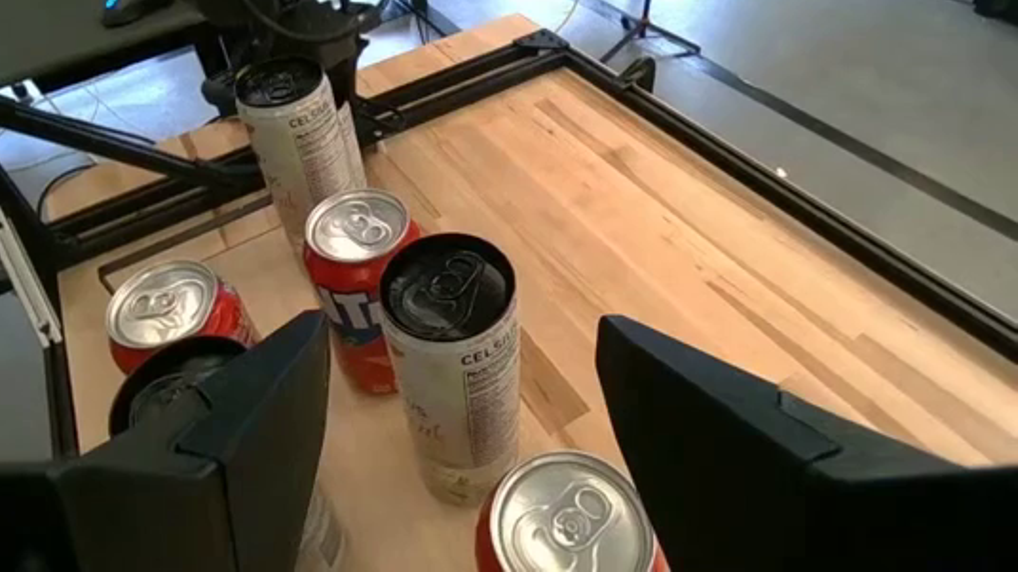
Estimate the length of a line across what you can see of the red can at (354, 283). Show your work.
Real span: about 11.0 cm
Opposite edges: (342, 369), (368, 188)
Span in pixels = sqrt((368 - 342)^2 + (369 - 188)^2) = 183 px
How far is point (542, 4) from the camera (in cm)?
292.9
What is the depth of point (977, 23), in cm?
246.2
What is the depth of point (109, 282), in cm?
69.1
